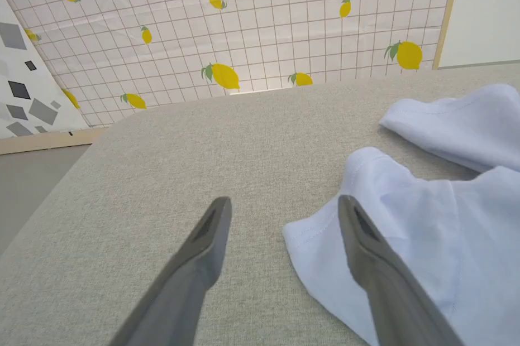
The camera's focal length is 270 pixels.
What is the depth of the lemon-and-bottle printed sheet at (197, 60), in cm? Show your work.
Actual size ~ 124.8 cm
Opposite edges: (44, 60), (432, 60)
Size in pixels = 432 - 44 = 388 px
Depth = focal length * actual size / size in pixels = 270 * 124.8 / 388 = 86.8 cm
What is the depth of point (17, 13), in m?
0.759
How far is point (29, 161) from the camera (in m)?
1.080
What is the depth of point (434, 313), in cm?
6.1
